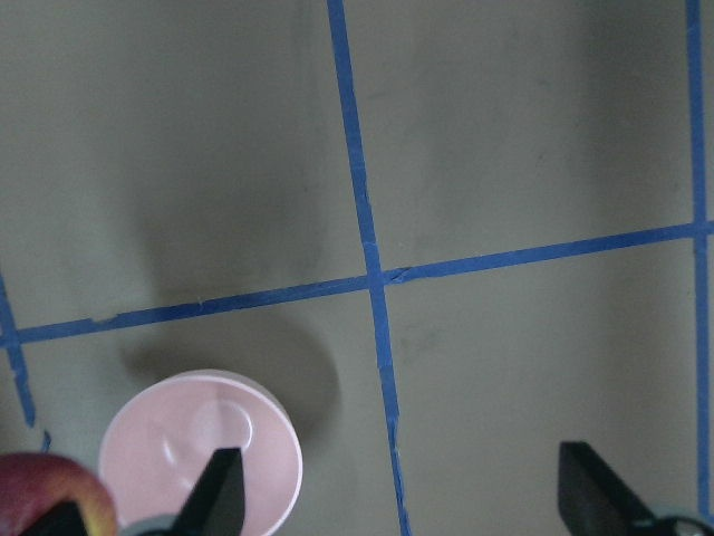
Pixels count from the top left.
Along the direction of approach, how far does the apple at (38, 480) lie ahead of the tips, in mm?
64 millimeters forward.

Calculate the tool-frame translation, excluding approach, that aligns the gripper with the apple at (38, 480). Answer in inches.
You'd move 6.1 inches left and 1.7 inches down.

